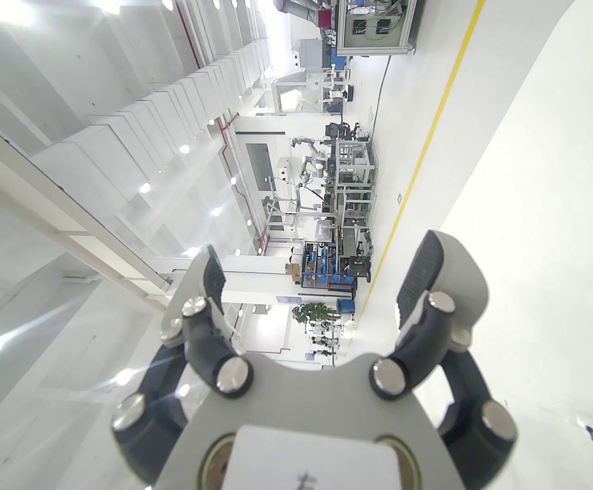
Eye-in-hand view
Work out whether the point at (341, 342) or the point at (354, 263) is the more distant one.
the point at (341, 342)

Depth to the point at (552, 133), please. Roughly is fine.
0.3 meters

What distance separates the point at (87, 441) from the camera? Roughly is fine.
3.4 meters

